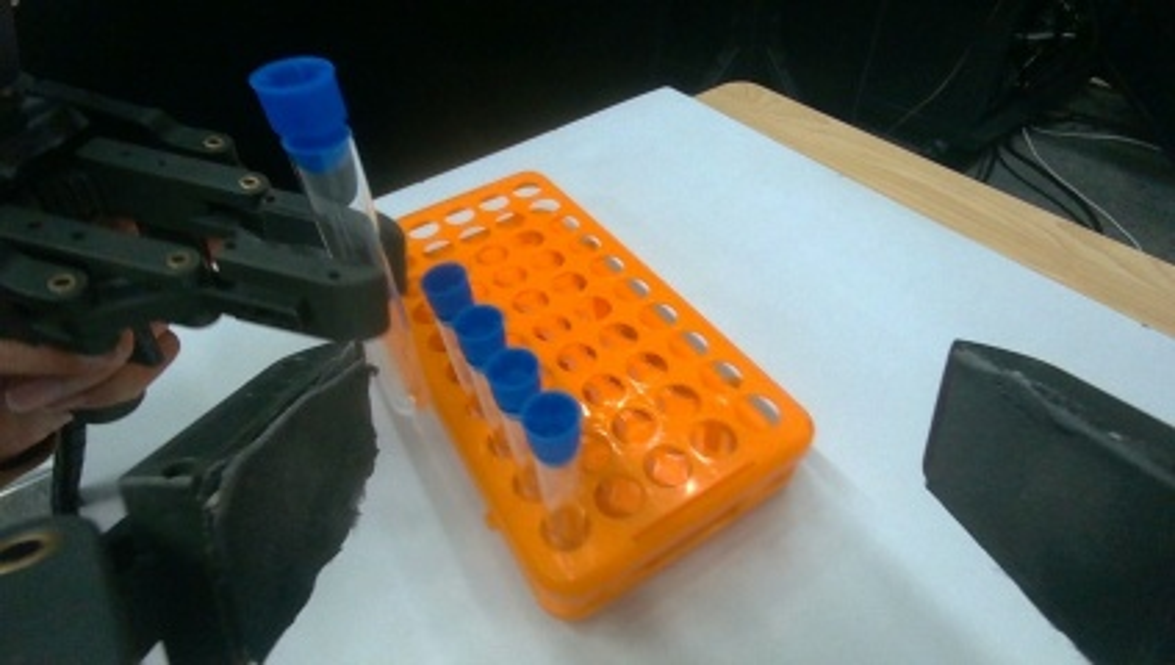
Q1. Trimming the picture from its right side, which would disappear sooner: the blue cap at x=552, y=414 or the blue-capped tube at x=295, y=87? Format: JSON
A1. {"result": "the blue cap"}

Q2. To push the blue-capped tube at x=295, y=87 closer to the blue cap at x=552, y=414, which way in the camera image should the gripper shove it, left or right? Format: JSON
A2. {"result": "right"}

